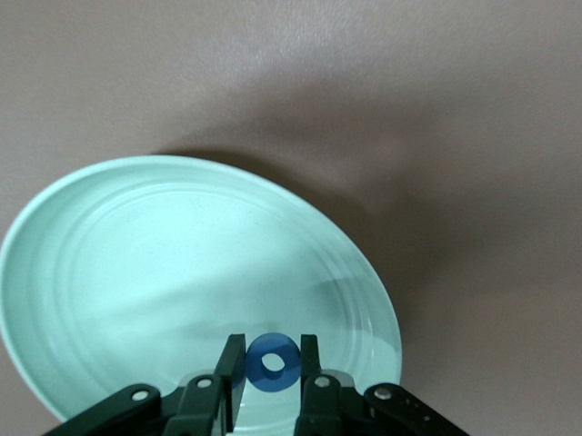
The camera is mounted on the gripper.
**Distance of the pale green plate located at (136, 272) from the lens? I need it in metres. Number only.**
0.180

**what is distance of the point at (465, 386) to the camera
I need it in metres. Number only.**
0.193

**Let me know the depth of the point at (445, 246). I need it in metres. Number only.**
0.163

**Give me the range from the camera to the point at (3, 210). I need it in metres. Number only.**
0.180

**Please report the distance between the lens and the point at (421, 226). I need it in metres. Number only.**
0.161

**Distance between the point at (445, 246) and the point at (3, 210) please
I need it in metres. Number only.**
0.222

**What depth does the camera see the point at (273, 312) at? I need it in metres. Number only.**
0.180

